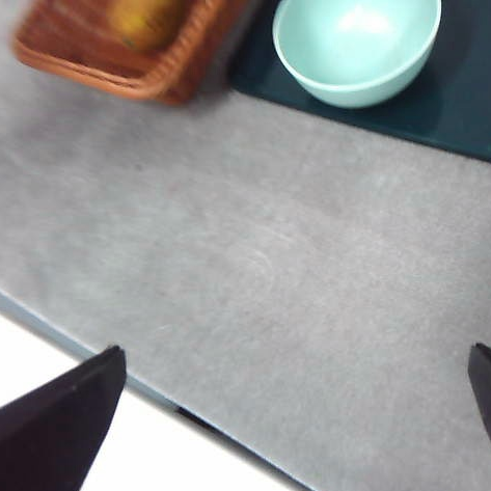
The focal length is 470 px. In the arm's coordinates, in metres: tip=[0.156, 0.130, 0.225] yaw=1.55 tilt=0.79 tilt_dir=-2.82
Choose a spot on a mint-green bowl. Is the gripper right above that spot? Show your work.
Mint-green bowl: at (354, 52)
Where the gripper would land: (398, 400)
Offset right in the picture ≈ -0.015 m
Offset up in the picture ≈ 0.273 m
Picture right, in the arm's axes = (cos(yaw), sin(yaw)) = (cos(1.55), sin(1.55)) = (0.021, 1.000)
Picture up, in the arm's axes = (-sin(yaw), cos(yaw)) = (-1.000, 0.021)
Move = offset right × picture right + offset up × picture up = -0.015 × (0.021, 1.000) + 0.273 × (-1.000, 0.021) = (-0.273, -0.009) m
Target = tip + move = (0.156, 0.130) + (-0.273, -0.009) = (-0.117, 0.121) m
Distance to move = √((-0.273)² + (-0.009)²) = 0.273 m
Lined up (within 0.02 m)? 0.273 ≥ 0.02, so no
